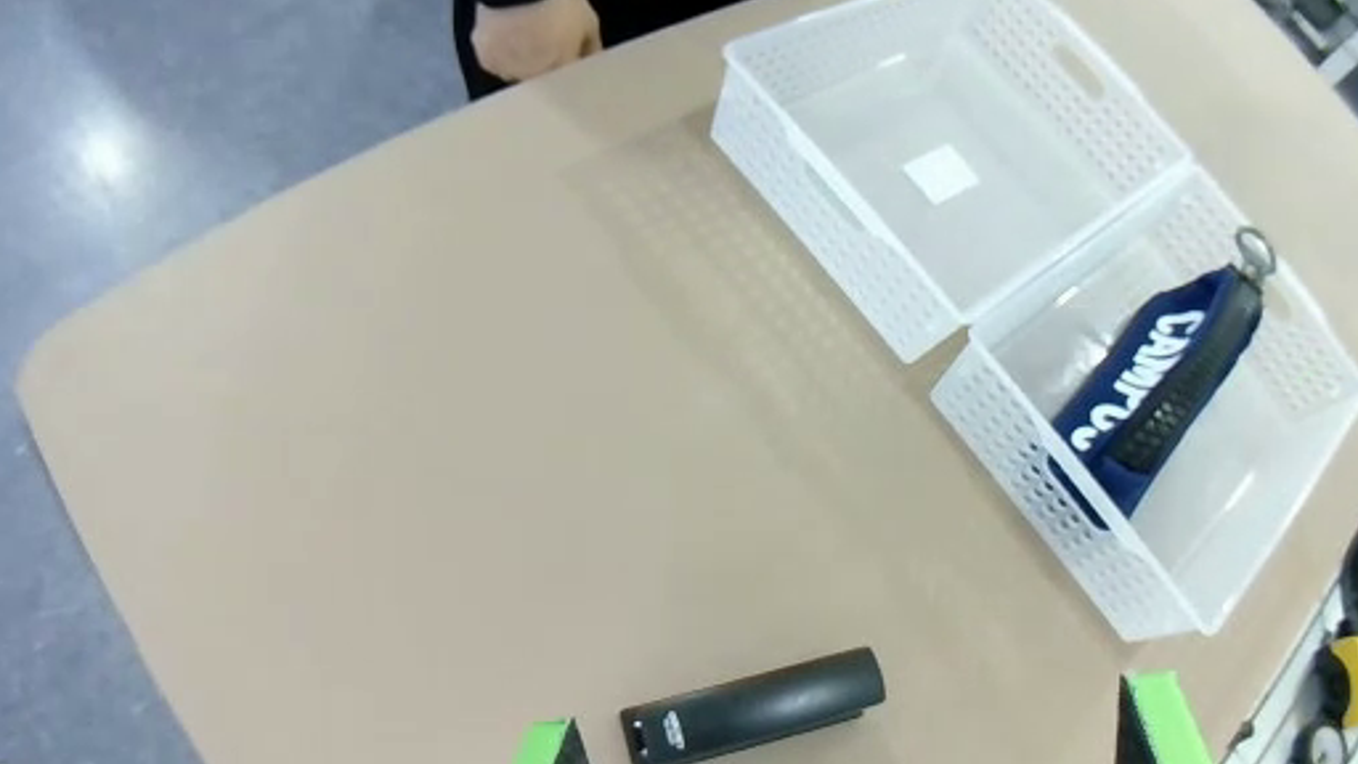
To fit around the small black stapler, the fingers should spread 1.2 inches.
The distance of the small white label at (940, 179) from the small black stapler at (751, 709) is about 15.6 inches.
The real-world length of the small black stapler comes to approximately 4.7 inches.
